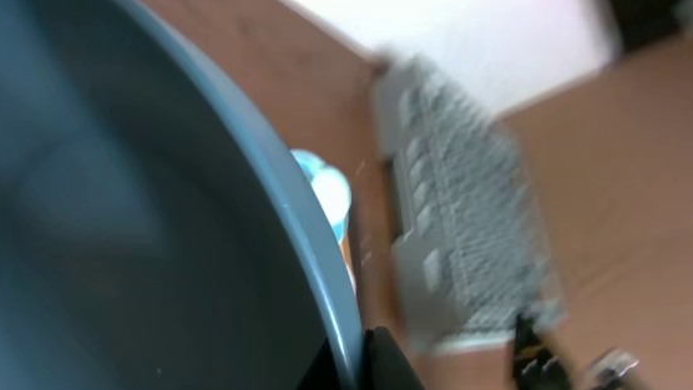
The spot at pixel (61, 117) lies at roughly 0.118 metres from the camera.
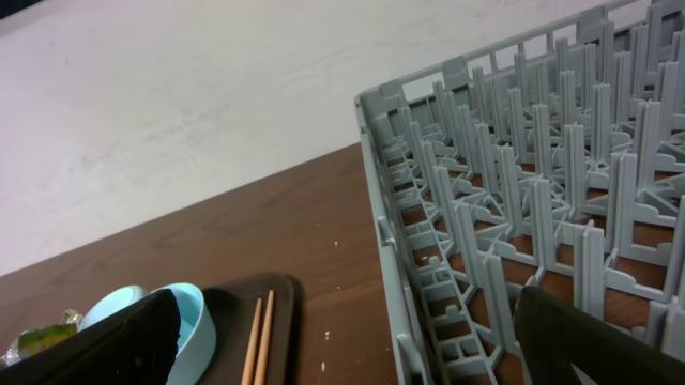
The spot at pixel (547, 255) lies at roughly 0.264 metres from the camera.
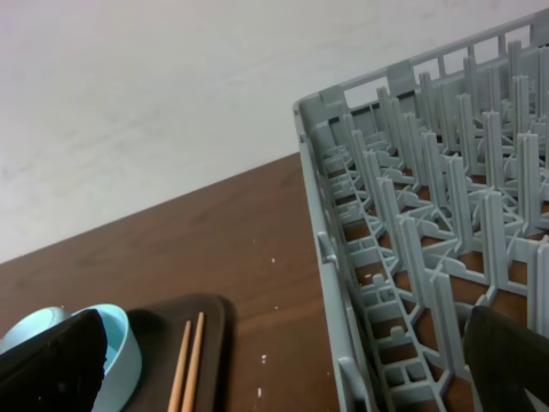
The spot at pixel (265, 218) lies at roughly 0.478 metres from the camera.
